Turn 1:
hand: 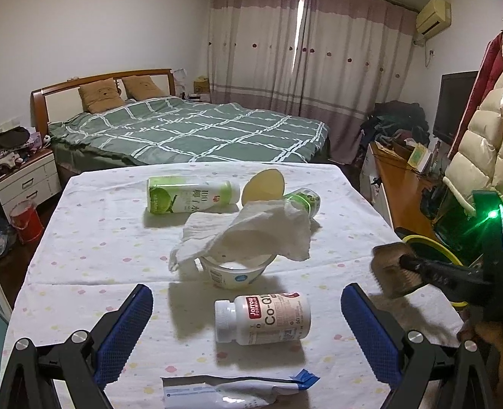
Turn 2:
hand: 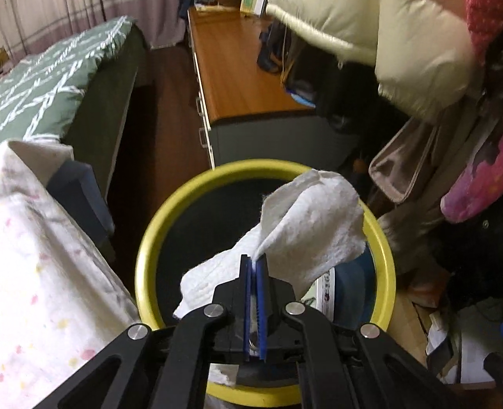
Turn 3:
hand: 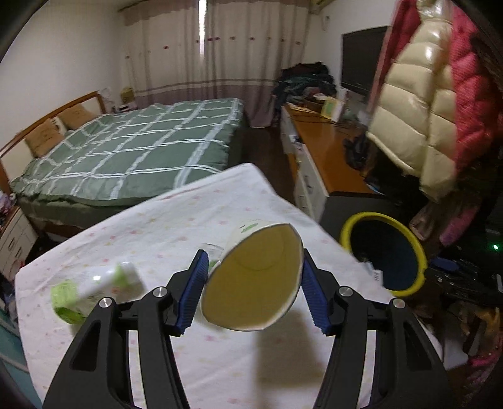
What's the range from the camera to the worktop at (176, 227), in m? Approx. 0.30 m.
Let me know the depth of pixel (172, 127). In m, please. Approx. 1.23 m.
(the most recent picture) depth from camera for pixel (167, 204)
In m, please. Approx. 0.32 m.
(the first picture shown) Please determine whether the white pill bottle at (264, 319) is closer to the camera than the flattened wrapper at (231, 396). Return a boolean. False
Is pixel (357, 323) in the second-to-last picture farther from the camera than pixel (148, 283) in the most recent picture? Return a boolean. False
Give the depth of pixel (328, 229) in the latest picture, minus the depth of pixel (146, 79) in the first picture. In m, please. -1.45 m.
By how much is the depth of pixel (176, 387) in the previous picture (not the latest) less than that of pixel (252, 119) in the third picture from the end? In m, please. 1.87 m.
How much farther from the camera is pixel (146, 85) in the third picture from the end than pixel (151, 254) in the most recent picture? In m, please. 1.98 m.
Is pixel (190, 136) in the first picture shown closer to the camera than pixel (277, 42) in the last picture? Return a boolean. True
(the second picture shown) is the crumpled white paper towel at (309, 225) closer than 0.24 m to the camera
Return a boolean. True
